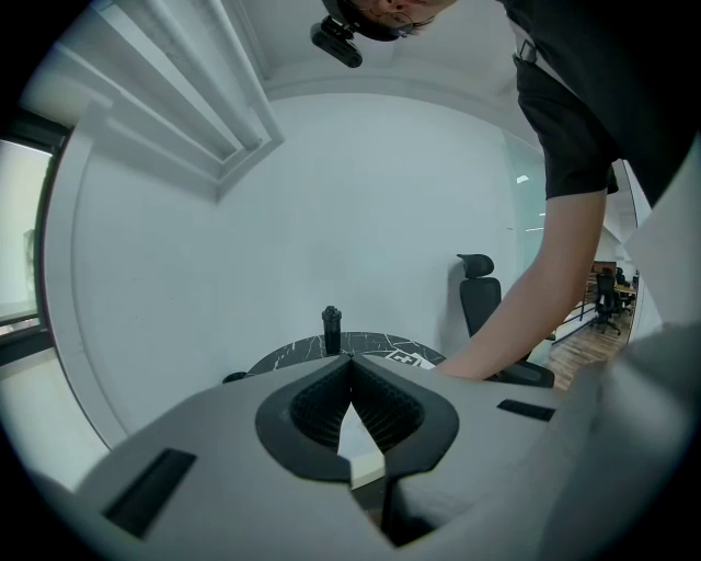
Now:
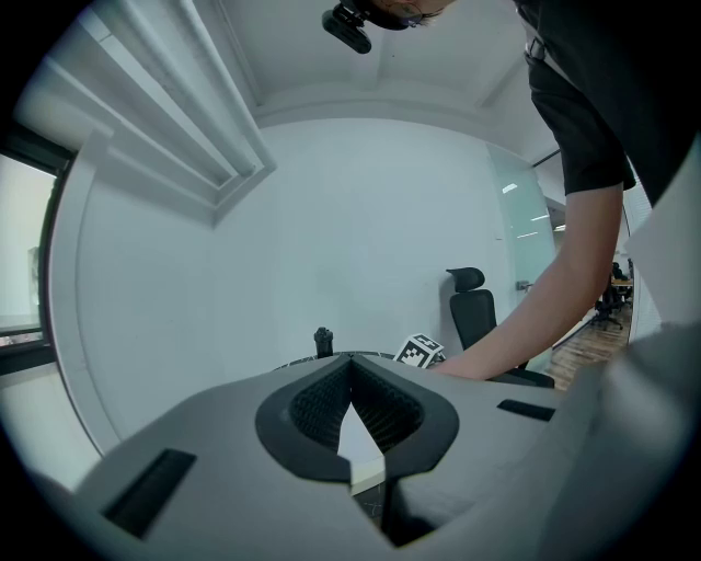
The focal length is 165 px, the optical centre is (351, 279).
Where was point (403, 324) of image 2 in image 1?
[410, 310]
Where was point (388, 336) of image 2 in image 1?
[395, 320]
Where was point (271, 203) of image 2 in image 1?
[277, 178]
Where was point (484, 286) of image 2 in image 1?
[493, 274]
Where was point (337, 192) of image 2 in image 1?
[348, 168]
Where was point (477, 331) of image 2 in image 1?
[482, 320]
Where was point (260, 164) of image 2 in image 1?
[267, 137]
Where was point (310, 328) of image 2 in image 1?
[315, 308]
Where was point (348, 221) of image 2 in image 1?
[359, 199]
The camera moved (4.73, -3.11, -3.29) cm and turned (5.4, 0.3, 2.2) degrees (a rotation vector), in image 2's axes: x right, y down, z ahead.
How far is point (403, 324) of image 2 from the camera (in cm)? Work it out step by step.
Match in image 1: (410, 310)
Lens distortion: small
Corrected for the turn = (410, 310) rotated by (-5.4, -0.3, -2.2) degrees = (412, 324)
Parallax in x = 412 − 403 = 9 px, too small to triangulate
Depth ≈ 112.5 cm
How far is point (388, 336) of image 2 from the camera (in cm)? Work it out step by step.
Match in image 1: (395, 320)
Lens distortion: small
Corrected for the turn = (395, 320) rotated by (-5.4, -0.3, -2.2) degrees = (397, 335)
Parallax in x = 397 − 388 = 9 px, too small to triangulate
Depth ≈ 111.9 cm
